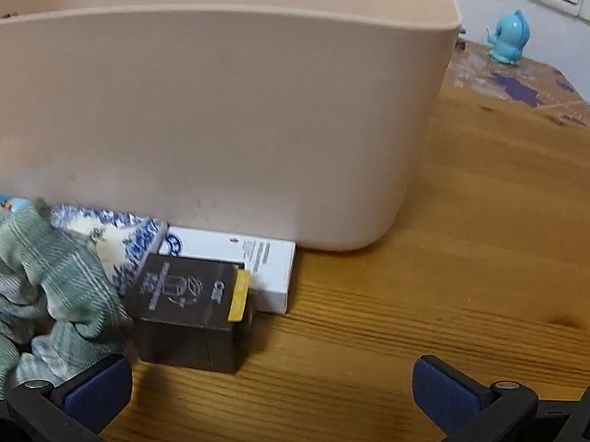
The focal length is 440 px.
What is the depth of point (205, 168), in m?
0.17
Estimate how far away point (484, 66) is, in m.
0.43
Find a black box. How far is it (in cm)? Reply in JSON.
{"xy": [178, 305], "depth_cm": 15.2}
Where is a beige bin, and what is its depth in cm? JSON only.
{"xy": [250, 89], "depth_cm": 14.0}
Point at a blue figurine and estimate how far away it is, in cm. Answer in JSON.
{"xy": [508, 39], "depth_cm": 43.2}
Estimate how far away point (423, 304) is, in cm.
19.6
